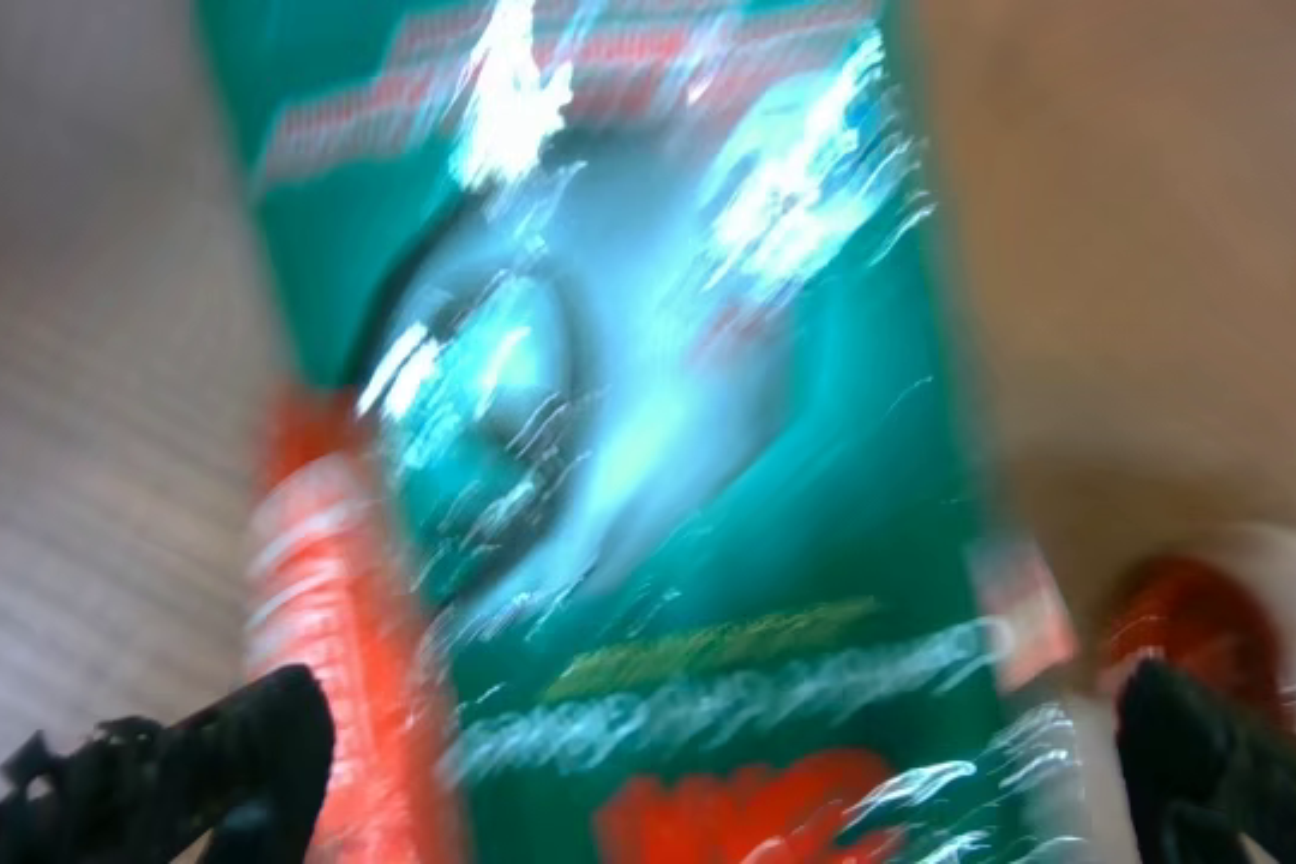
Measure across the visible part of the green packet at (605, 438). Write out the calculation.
Real size ≈ 12.2 cm
Edge pixels: (387, 498), (961, 342)
Size in the image = √((961 − 387)² + (498 − 342)²) = 595 px
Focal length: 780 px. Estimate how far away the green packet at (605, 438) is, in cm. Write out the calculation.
Distance from the camera = focal length × real size ÷ size in the image = 780 × 12.2 ÷ 595 = 16.0 cm
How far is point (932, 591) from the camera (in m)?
0.166
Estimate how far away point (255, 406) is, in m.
0.161
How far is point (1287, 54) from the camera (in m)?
0.241
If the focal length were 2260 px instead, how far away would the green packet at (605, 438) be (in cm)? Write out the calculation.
Distance from the camera = focal length × real size ÷ size in the image = 2260 × 12.2 ÷ 595 = 46.3 cm
